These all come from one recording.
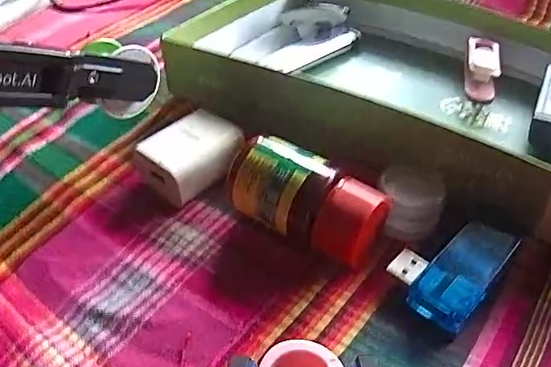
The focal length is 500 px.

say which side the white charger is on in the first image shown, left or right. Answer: left
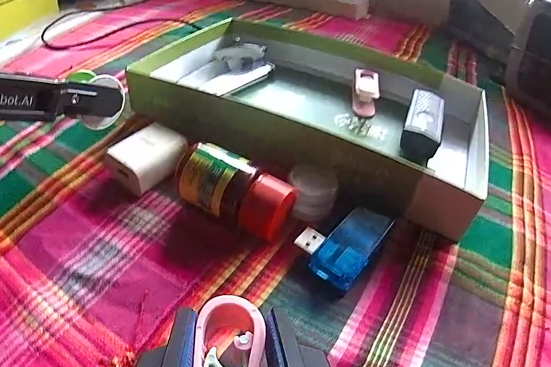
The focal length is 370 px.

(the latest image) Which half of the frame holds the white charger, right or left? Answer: left
